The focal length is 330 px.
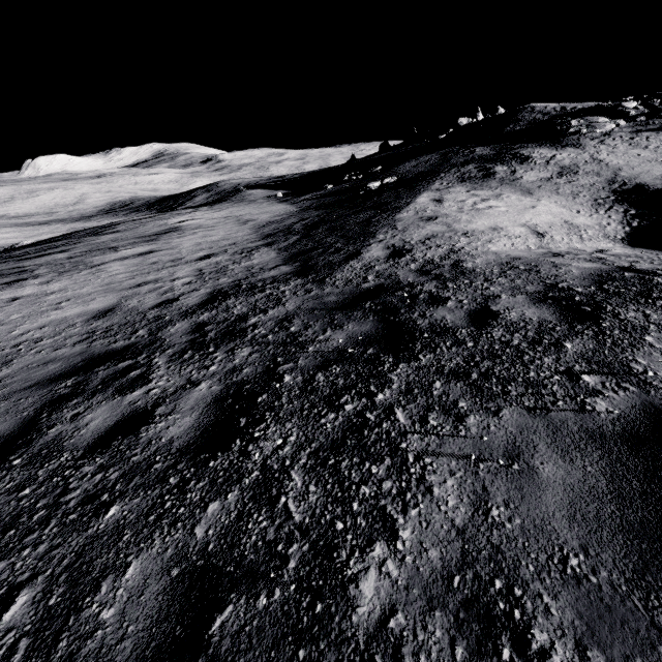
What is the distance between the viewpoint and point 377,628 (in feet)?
4.80

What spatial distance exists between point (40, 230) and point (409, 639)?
243 ft

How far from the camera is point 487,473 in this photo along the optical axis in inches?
82.3

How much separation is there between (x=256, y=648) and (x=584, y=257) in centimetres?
776

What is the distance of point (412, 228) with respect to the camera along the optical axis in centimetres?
913

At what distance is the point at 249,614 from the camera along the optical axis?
62.3 inches

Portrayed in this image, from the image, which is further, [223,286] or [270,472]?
[223,286]

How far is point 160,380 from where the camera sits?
3.86 meters

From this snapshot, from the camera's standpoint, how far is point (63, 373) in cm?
434

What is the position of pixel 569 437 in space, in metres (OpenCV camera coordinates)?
(1.62, 0.72, 2.25)

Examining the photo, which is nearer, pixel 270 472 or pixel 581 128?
pixel 270 472

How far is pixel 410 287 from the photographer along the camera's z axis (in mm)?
5625

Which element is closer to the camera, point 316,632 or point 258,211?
point 316,632

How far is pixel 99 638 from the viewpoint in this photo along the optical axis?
1.59m

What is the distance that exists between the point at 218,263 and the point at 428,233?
577cm

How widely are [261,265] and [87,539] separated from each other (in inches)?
287

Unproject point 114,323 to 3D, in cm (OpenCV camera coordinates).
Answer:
(-389, -14, 594)

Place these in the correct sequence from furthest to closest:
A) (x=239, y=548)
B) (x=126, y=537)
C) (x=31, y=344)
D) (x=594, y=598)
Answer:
(x=31, y=344)
(x=126, y=537)
(x=239, y=548)
(x=594, y=598)

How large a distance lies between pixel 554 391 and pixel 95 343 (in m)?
6.02

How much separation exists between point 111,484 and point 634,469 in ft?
11.5

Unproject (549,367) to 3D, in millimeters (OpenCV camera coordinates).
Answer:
(1982, 333, 2998)

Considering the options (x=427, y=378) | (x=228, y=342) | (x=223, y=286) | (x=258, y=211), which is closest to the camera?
(x=427, y=378)

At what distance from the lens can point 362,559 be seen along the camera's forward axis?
68.4 inches
